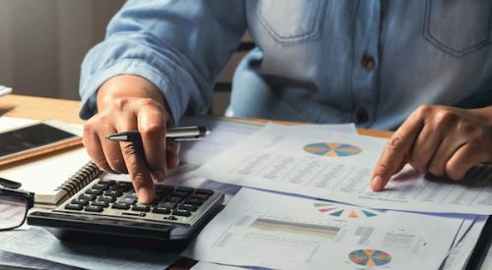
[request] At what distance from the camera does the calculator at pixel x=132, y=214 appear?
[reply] about 110.7 centimeters
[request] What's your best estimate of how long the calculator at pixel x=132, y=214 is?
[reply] about 18.4 centimeters
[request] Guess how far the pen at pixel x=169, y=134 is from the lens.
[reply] about 124.6 centimeters
